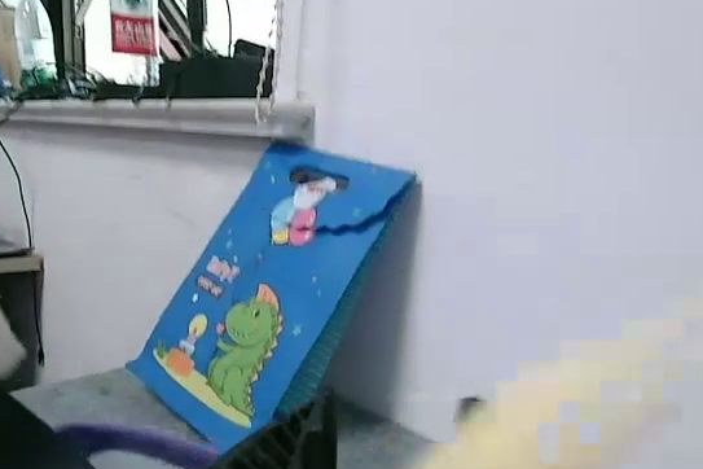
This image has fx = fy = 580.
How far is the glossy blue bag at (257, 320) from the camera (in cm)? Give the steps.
Real size ≈ 26.5 cm
Endpoints: (191, 425), (361, 160)
Apparent size = √((361 - 191)² + (425 - 160)²) = 315 px
Depth = focal length × real size / apparent size = 580 × 26.5 / 315 = 48.8 cm
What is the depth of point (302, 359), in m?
0.446
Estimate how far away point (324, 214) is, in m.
0.503
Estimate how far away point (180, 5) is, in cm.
85.8
